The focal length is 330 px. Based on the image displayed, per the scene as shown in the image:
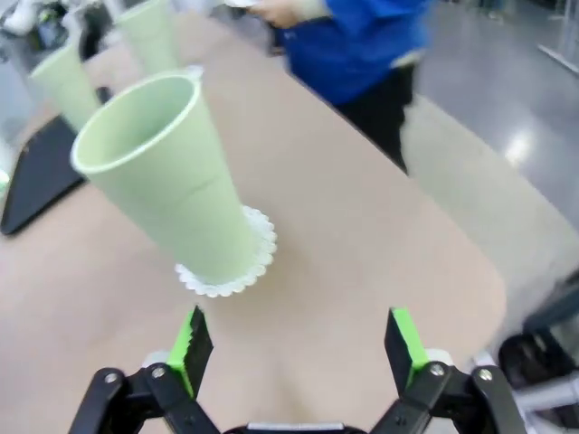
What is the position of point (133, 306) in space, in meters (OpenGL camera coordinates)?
(-0.152, -0.078, -0.286)

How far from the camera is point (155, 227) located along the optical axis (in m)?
0.198

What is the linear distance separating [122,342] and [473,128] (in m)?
1.816

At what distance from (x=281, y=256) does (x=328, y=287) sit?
0.168 ft

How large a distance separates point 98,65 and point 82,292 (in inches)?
30.95

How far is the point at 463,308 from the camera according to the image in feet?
0.745

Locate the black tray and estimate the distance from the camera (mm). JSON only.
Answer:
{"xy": [36, 172], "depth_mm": 487}

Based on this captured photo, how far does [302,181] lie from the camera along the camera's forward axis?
33.1cm

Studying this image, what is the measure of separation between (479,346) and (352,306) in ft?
0.350

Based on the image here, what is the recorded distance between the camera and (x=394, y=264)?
0.854 feet

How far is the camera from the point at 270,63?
49.3cm

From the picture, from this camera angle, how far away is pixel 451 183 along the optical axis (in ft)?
4.478

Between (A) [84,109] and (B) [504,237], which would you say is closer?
(A) [84,109]

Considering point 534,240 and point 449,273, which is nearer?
point 449,273

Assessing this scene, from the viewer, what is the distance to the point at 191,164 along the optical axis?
173 mm

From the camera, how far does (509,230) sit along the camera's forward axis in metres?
1.178

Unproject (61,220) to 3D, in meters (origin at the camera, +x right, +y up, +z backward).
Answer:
(-0.323, 0.008, -0.386)

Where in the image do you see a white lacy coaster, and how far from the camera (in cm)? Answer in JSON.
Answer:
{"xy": [261, 246], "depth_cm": 29.4}

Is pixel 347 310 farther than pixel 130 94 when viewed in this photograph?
Yes
